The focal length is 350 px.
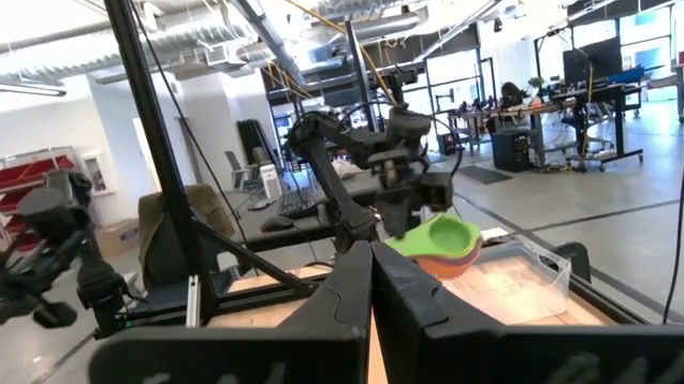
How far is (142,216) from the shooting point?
2221mm

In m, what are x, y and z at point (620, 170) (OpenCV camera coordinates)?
(3.561, -0.282, 4.433)

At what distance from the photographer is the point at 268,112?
5862 millimetres

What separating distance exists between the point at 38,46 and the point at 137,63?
5303 mm

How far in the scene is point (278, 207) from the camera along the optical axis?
148.1cm

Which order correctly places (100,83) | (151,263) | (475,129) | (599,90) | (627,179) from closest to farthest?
(151,263) → (627,179) → (599,90) → (100,83) → (475,129)

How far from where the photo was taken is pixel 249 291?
2.842 feet

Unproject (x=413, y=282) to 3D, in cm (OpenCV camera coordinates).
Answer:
(1.6, 2.0, 7.6)

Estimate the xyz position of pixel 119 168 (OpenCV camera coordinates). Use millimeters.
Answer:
(-3350, -349, 5191)

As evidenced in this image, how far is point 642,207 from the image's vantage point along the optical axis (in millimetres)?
3221

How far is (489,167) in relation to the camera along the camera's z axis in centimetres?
609.8

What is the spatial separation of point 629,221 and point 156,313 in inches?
143.14

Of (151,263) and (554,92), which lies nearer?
(151,263)

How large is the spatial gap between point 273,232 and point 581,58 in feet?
17.600

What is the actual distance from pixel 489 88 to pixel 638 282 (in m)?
4.526

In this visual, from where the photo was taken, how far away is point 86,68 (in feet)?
15.087

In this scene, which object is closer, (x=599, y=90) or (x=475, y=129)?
(x=599, y=90)

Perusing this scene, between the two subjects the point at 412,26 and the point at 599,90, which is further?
the point at 412,26

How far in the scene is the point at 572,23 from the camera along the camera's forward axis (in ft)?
16.974

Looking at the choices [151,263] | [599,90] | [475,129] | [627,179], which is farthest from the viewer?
[475,129]

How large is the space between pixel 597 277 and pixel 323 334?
285.6cm

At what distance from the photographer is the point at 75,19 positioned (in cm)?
415.2

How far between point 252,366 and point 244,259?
79.0cm
